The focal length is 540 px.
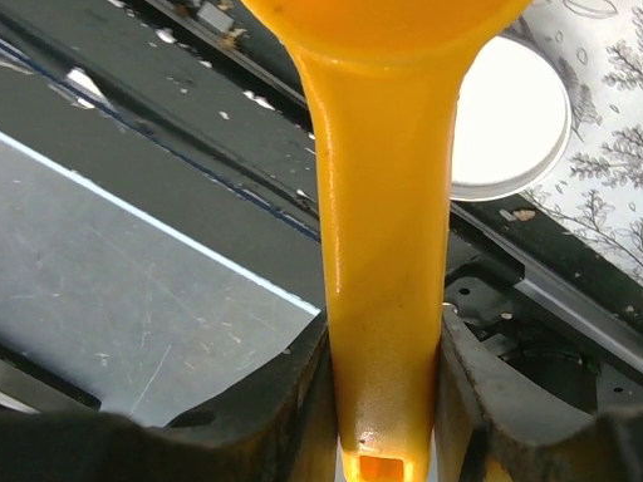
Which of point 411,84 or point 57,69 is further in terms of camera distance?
point 57,69

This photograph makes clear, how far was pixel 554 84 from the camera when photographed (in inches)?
8.43

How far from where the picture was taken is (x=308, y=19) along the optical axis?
0.073m

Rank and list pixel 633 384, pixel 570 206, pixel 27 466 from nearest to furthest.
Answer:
pixel 27 466
pixel 570 206
pixel 633 384

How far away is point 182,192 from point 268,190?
5.2 centimetres

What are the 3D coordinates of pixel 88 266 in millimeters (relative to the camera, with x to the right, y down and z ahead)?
(-162, 18, 405)

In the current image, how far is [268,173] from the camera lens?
0.299 meters

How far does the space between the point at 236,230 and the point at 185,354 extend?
17.7 cm

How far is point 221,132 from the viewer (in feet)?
0.937

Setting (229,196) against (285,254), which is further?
(285,254)

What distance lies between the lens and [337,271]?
96 millimetres

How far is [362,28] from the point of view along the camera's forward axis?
7.2 centimetres

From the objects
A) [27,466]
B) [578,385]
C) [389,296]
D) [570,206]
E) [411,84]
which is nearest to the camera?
[27,466]

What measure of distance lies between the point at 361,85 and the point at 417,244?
0.092 ft

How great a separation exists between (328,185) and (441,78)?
25 millimetres

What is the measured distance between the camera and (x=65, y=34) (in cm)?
26.8

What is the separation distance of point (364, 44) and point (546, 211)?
22.3 cm

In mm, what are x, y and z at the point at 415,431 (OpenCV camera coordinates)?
(20, 41, 114)

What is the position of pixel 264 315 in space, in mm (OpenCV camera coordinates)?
(-39, 53, 395)

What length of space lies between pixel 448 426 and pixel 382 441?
2.2 cm

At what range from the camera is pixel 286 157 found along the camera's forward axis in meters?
0.286

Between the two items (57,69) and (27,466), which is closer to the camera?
(27,466)

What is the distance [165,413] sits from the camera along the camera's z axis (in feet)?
1.869
